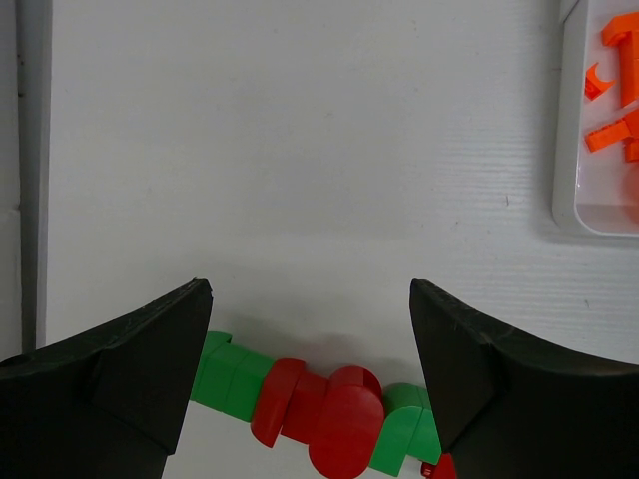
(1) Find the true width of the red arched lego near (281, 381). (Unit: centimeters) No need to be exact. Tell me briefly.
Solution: The breadth of the red arched lego near (281, 381) is about 2 cm.
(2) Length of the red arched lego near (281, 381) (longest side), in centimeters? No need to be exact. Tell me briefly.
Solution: Lengthwise, the red arched lego near (281, 381) comes in at around 6 cm.
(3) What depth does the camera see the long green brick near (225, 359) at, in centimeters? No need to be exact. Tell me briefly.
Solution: The camera is separated from the long green brick near (225, 359) by 25 cm.
